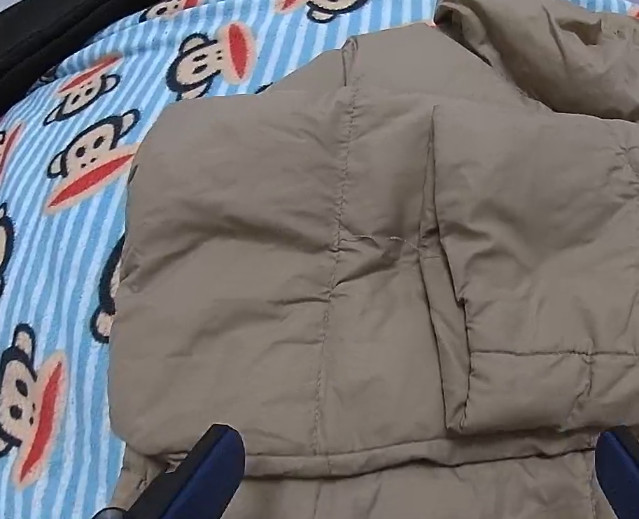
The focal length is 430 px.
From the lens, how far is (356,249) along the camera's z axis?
0.551 feet

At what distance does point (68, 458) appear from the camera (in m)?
0.177

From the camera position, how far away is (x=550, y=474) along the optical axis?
125 millimetres

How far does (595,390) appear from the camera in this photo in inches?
4.65

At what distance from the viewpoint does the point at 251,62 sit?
0.279 metres

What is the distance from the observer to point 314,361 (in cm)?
14.8

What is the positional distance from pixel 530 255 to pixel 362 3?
254 mm

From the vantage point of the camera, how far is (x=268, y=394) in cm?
14.4

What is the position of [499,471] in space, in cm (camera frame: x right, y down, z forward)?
(6.1, 7.5, 12.9)

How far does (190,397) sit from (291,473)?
45 mm

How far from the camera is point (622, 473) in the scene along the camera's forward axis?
7.3 cm

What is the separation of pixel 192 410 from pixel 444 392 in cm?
8.8

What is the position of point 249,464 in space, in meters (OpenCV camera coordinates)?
(-0.027, 0.069, 0.136)

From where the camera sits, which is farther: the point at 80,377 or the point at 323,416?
the point at 80,377

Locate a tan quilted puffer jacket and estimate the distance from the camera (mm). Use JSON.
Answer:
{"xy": [485, 261], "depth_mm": 144}

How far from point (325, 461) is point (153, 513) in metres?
0.073

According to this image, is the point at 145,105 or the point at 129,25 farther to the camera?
the point at 129,25
